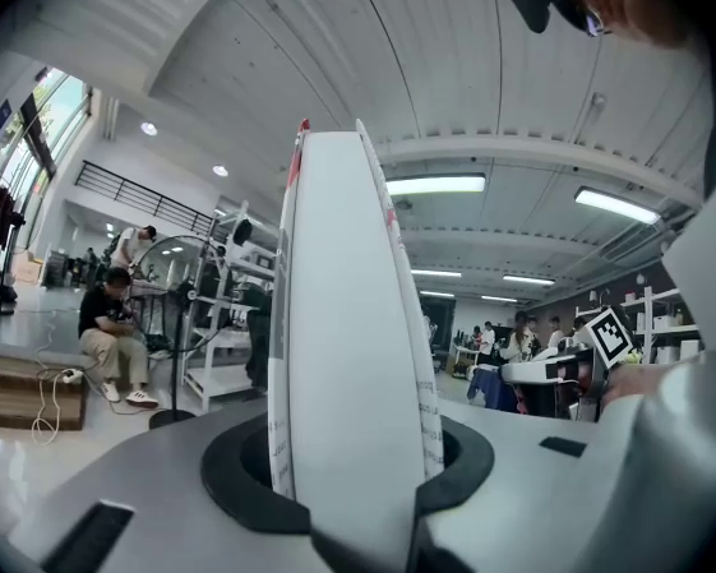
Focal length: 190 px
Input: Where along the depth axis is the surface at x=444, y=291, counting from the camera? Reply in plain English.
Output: Depth: 5.21 m.
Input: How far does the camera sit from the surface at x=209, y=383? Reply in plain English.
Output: That's 1.49 m.
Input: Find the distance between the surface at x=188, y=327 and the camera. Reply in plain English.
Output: It's 1.62 m away.
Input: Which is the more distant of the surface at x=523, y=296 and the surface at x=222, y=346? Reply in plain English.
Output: That's the surface at x=523, y=296.
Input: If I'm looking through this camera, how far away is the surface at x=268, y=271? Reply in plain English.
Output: Close to 1.94 m.
